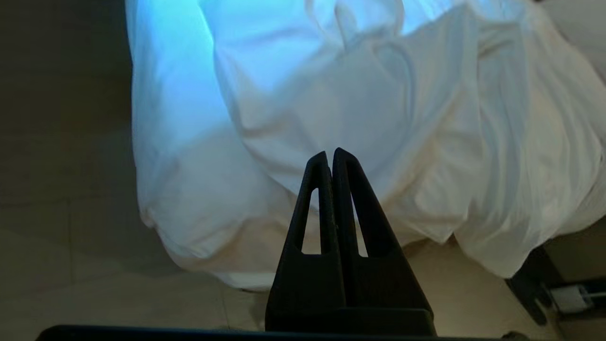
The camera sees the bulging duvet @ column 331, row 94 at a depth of 12.2 in.
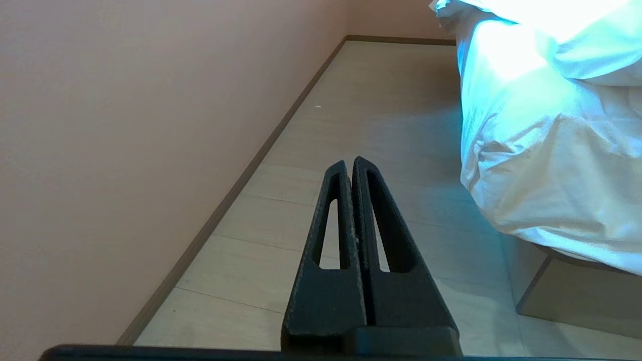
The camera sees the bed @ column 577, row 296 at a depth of 26.7 in.
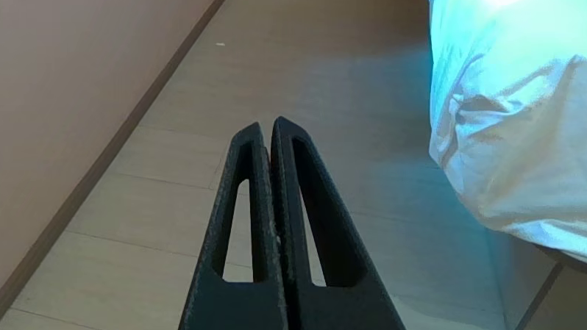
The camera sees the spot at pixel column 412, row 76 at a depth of 59.1 in.
